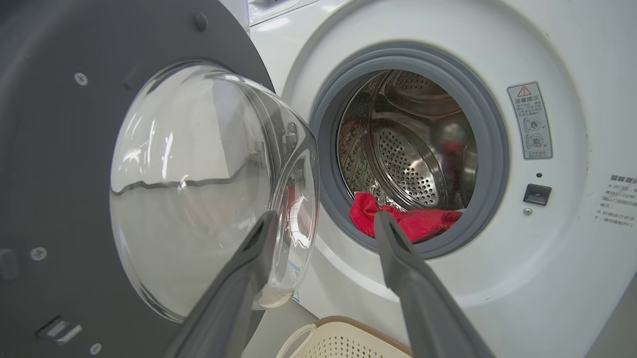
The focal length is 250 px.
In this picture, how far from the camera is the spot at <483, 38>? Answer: 23.9 centimeters.
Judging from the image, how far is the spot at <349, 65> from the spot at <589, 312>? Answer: 41.0 centimeters.
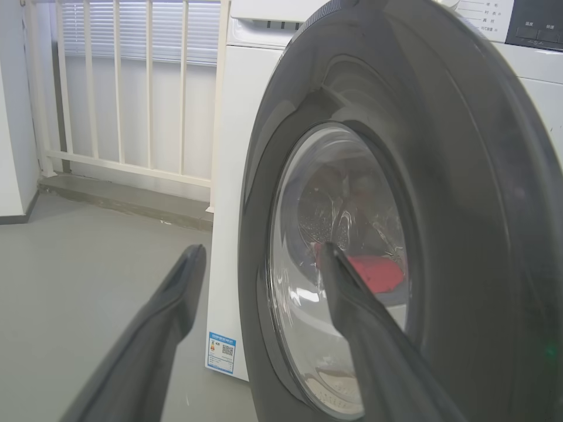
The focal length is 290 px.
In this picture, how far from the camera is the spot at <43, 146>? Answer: 148.6 centimeters.
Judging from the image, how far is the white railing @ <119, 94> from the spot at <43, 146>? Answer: 54.5 centimeters.
